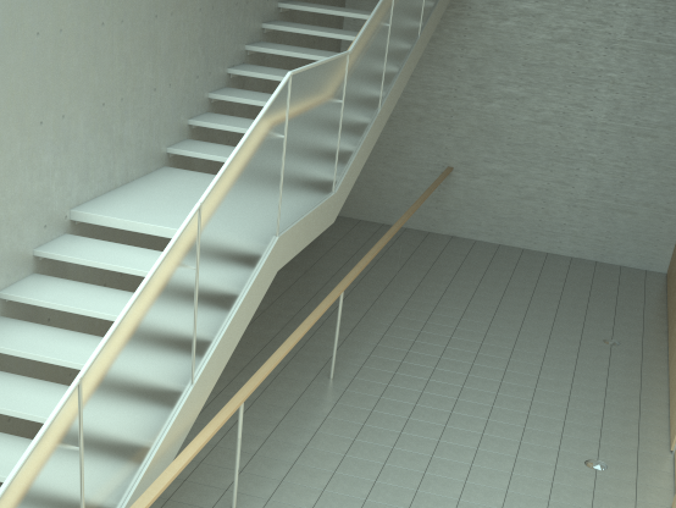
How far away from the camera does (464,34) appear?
14538 mm

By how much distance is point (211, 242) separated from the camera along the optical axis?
20.5 ft

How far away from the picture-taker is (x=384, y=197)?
599 inches

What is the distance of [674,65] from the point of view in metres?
14.0

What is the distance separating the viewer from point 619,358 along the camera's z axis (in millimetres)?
11087

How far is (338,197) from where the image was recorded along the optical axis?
915cm

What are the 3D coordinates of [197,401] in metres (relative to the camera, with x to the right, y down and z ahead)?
(-0.85, 0.84, 6.33)

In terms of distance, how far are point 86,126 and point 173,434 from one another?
287 cm

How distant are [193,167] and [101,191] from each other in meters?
1.94

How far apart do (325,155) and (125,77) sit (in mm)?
1597

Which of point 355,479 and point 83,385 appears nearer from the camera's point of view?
point 83,385

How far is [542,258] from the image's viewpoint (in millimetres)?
14513

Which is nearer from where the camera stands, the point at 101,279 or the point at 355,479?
the point at 355,479

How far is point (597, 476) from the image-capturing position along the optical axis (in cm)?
830

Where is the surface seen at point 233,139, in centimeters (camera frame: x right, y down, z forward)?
(-105, -106, 1127)

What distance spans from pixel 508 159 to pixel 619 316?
3.08m

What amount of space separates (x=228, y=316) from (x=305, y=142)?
167 cm

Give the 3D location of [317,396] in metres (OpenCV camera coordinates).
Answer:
(-0.17, 1.19, 9.23)

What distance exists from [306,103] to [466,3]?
7.13 m

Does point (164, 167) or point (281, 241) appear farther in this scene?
point (164, 167)

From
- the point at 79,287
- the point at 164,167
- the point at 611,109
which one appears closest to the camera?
the point at 79,287

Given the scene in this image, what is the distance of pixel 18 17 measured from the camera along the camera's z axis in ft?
23.0

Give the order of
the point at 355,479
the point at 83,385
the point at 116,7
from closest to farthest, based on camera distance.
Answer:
the point at 83,385
the point at 355,479
the point at 116,7
